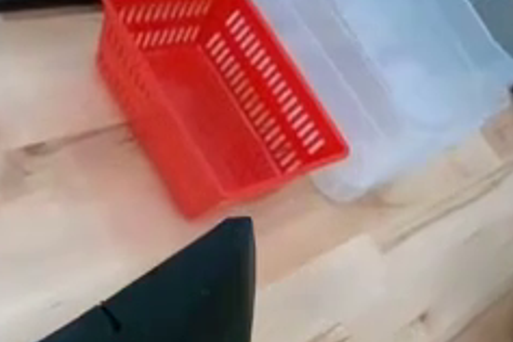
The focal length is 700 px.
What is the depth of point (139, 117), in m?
0.44
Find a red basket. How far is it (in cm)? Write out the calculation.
Location: (232, 128)
Opposite edges: (133, 128), (278, 41)
Size in pixels = √((278 - 133)² + (128 - 41)²) = 169 px
Actual size ≈ 11.8 cm
Distance from the camera = focal length · actual size / size in pixels = 700 · 11.8 / 169 = 48.9 cm
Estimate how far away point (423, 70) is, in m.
0.47
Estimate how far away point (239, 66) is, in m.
0.51
